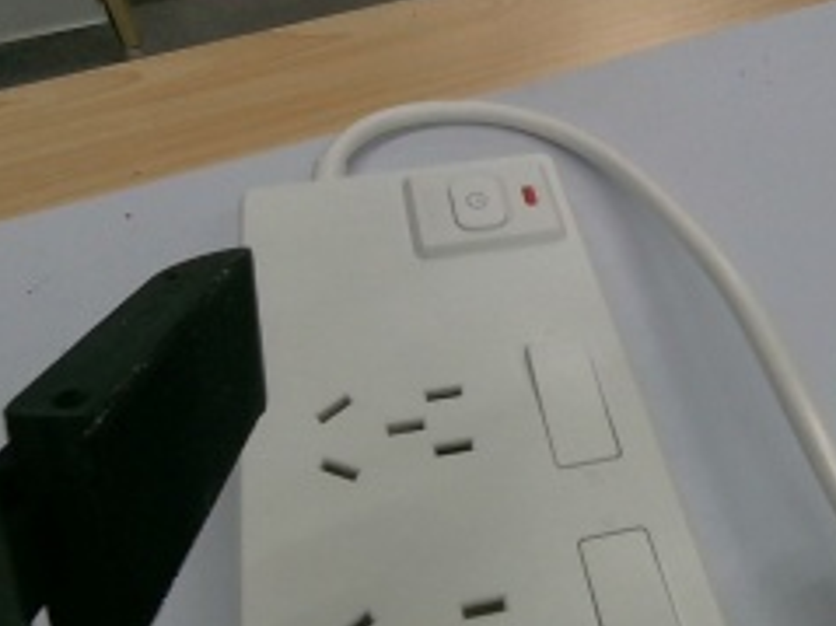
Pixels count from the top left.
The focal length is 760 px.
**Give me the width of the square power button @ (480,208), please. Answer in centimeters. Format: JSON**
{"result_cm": 3.9}

